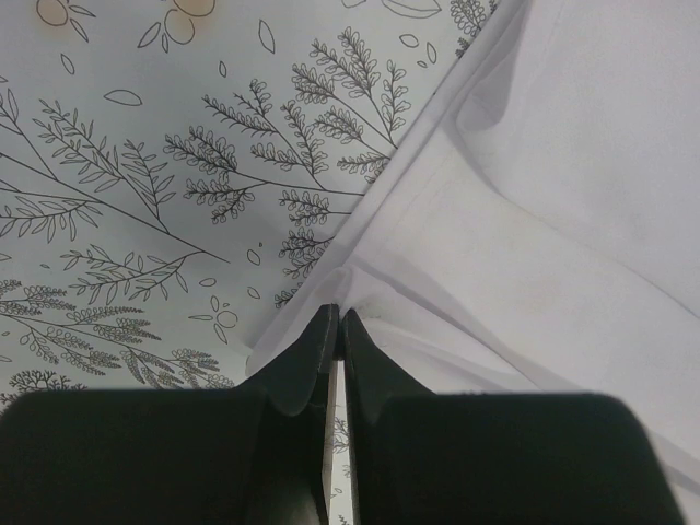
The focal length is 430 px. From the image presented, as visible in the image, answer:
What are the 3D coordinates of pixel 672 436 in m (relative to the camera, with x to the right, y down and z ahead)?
(0.174, 0.090, 0.223)

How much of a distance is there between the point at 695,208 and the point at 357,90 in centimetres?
14.4

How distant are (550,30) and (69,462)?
172mm

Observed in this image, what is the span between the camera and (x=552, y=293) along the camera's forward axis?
18.1 centimetres

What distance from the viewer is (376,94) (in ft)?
0.484

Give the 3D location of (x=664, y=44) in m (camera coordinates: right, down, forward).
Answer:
(0.116, -0.080, 0.152)

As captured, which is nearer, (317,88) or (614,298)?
(317,88)

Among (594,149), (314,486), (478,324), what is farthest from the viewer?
(478,324)

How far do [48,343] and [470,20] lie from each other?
0.198 meters

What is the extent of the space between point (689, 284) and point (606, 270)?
0.131ft

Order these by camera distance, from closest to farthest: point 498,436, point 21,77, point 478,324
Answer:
point 498,436
point 21,77
point 478,324

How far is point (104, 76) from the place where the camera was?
0.136m

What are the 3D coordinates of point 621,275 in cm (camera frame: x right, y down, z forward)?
(12.1, 0.4, 18.3)

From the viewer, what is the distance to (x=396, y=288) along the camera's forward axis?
0.568 ft

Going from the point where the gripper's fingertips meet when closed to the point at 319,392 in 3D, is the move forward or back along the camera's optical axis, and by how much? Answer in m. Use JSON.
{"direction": "back", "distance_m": 0.069}

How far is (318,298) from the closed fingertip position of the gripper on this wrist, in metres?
0.023

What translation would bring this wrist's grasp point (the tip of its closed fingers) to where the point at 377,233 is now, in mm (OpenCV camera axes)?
(15, -31, 15)

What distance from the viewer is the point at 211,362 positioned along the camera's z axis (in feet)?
0.594

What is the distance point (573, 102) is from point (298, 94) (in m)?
0.100

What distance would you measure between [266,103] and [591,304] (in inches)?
6.23

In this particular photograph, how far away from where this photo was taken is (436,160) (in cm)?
15.8

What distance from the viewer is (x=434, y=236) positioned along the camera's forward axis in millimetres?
167

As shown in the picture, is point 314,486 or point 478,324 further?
point 478,324

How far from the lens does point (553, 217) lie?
16.6 cm

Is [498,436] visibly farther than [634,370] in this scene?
No

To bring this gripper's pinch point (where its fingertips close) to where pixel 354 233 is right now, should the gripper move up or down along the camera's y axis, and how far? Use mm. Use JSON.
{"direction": "up", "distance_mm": 31}

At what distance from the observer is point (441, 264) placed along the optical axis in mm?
170
